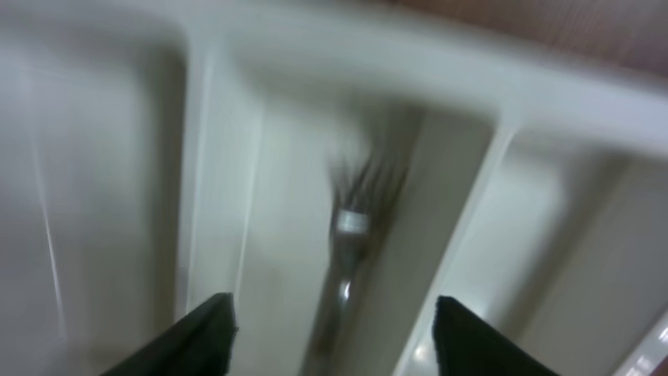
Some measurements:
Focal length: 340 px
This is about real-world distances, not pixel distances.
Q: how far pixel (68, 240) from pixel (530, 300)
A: approximately 10.5 in
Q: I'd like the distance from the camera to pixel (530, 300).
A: approximately 7.8 in
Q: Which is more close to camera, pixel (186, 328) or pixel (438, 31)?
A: pixel (186, 328)
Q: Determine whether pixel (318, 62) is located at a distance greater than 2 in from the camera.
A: yes
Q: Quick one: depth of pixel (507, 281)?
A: approximately 7.6 in
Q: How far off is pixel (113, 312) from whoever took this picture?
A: approximately 8.1 in
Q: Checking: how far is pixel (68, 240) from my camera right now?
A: approximately 7.3 in
